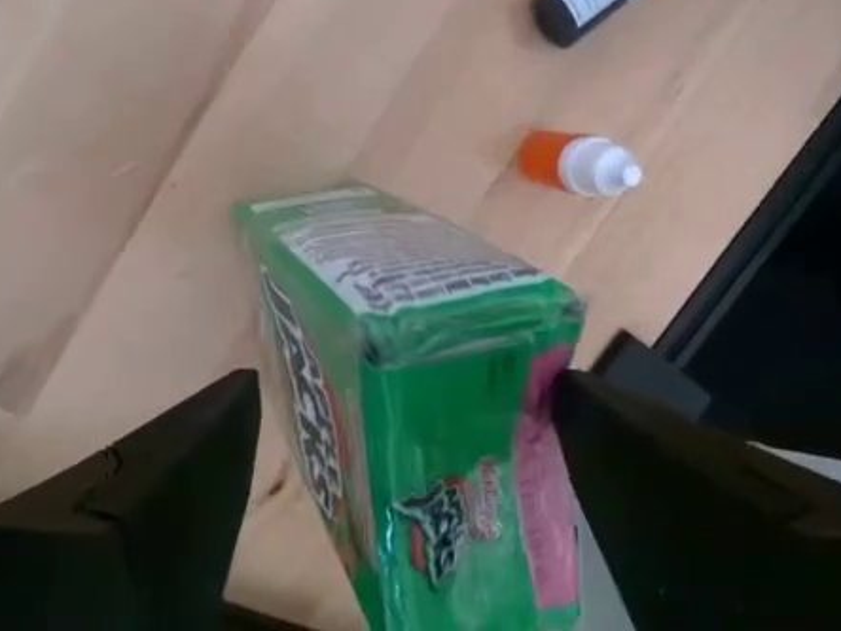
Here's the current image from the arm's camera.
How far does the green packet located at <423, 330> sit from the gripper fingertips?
26 mm.
